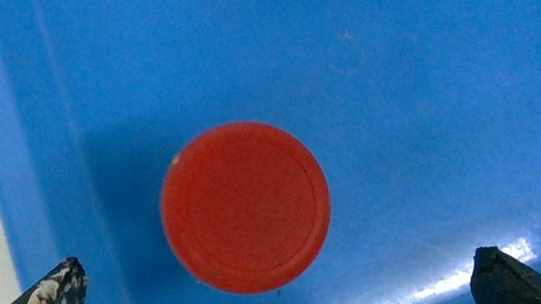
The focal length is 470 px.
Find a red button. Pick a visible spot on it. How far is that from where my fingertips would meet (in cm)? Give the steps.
Where the fingertips would meet: at (283, 274), depth ≈ 10.0 cm
Red button: at (244, 207), depth ≈ 10.6 cm
Forward = object depth − fingertip depth = 10.6 − 10.0 = 0.6 cm
Right of the fingertips ≈ -0.8 cm
Down from the fingertips ≈ -1.4 cm
Distance = √(forward² + right² + down²) = √(0.6² + (-0.8)² + (-1.4)²) = 1.7 cm
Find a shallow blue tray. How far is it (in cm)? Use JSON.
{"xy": [443, 84], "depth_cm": 20.1}
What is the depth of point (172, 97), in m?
0.184
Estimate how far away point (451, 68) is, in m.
0.203
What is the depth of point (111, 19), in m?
0.186
